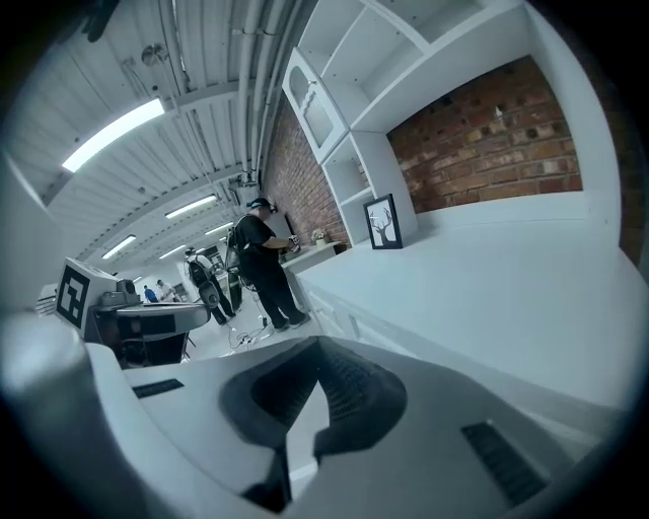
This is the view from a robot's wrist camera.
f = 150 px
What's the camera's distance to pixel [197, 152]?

174.1 centimetres from the camera.

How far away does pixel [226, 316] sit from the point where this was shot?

The depth is 259.7 centimetres.

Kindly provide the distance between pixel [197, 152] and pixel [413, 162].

About 299.6 centimetres.

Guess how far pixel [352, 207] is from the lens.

That's 81.9 centimetres.

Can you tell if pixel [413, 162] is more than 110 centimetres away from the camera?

no

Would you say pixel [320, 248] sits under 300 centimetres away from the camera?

yes

